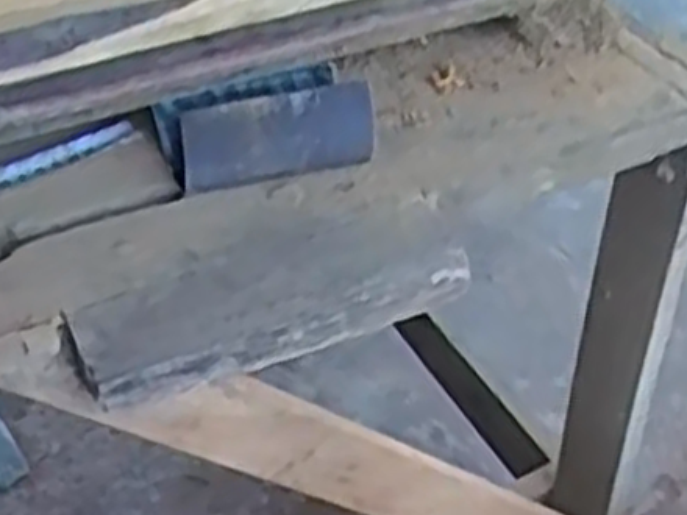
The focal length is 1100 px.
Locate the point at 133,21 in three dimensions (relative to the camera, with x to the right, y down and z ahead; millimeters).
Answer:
(-93, -105, 484)

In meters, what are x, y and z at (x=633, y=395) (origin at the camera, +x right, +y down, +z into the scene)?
(0.216, 0.103, 0.841)

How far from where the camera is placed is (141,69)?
1.745ft

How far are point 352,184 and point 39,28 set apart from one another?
0.185m

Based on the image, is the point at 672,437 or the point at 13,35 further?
the point at 672,437

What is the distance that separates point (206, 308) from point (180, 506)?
732mm

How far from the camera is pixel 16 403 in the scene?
4.218 ft

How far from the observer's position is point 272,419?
592mm

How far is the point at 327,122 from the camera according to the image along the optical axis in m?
0.569

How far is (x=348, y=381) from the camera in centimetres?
135.9

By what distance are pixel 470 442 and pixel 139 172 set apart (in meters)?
0.771

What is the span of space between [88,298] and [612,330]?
0.453 m

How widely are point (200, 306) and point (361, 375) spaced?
860mm

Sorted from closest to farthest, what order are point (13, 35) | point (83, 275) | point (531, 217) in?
point (13, 35) < point (83, 275) < point (531, 217)

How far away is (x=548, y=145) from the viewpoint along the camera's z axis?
61.4 centimetres

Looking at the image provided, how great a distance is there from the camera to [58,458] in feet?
4.006

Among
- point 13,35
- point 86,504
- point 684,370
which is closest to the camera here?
point 13,35

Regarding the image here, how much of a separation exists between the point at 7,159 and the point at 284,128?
151 millimetres

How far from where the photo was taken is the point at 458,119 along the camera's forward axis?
63.0cm

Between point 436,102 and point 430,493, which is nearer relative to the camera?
point 436,102

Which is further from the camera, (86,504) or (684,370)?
(684,370)

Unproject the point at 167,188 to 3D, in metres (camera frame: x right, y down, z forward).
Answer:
(-0.093, -0.037, 0.577)

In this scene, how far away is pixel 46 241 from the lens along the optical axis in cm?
54.3
